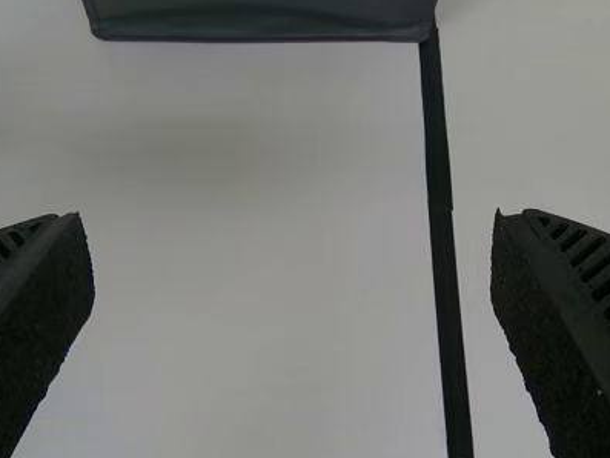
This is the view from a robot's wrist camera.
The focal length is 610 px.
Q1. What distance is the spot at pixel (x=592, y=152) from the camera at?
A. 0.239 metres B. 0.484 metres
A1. B. 0.484 metres

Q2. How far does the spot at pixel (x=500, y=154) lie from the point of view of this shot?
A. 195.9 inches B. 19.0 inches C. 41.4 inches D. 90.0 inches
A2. B. 19.0 inches

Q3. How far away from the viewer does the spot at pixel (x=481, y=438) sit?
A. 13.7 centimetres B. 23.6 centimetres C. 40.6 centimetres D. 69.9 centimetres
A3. C. 40.6 centimetres

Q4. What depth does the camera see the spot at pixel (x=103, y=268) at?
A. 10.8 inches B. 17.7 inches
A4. B. 17.7 inches

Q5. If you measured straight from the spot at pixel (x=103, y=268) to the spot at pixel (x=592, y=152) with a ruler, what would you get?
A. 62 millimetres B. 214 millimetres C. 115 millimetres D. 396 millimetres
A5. D. 396 millimetres

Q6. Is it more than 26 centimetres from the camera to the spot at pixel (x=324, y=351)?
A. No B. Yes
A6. B. Yes

